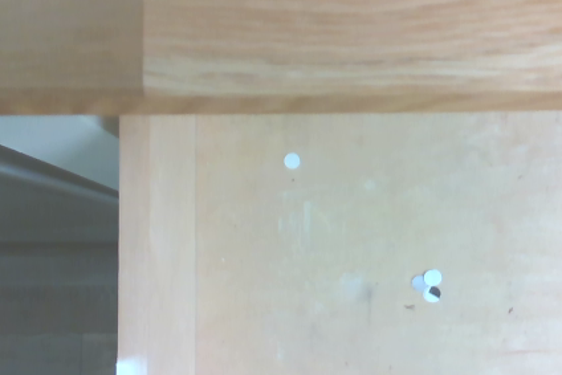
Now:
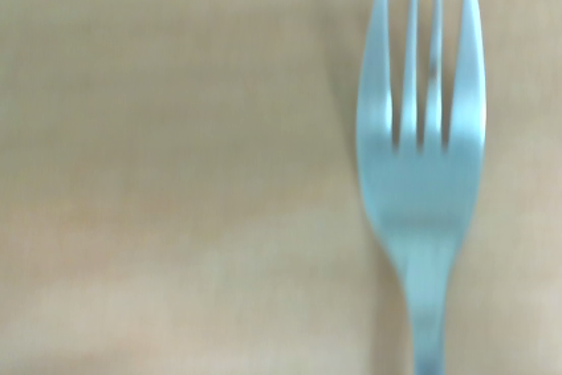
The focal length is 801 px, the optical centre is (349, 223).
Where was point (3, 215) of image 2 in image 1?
out of view
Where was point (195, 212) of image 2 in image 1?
out of view
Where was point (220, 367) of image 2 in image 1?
out of view
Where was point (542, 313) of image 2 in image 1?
out of view
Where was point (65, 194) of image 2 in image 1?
out of view
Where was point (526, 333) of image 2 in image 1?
out of view
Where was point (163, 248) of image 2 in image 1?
out of view
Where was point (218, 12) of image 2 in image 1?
out of view
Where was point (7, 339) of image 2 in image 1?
out of view
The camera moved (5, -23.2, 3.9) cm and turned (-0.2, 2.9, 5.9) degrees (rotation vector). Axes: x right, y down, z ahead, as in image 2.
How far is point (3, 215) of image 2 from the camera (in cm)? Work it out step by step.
Same point in image 1: out of view, so can't triangulate
Depth ≈ 18.0 cm
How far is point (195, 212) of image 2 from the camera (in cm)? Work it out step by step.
Same point in image 1: out of view, so can't triangulate
Depth ≈ 18.0 cm
